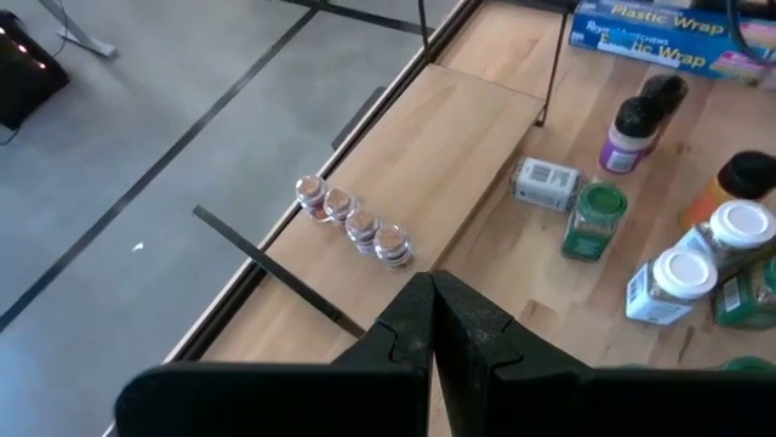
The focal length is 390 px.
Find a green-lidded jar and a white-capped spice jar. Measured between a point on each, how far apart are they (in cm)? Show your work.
Green-lidded jar: pixel (602, 200), depth ≈ 39.2 cm
White-capped spice jar: pixel (729, 237), depth ≈ 35.4 cm
Difference in the image plane ≈ 10.3 cm
Depth difference = 39.2 - 35.4 = 3.8 cm
Total distance = √(difference in the image plane² + depth difference²) = √(10.3² + 3.8²) = 11.0 cm
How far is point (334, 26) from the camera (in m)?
2.305
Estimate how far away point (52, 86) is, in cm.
259.4
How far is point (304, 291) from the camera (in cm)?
32.6
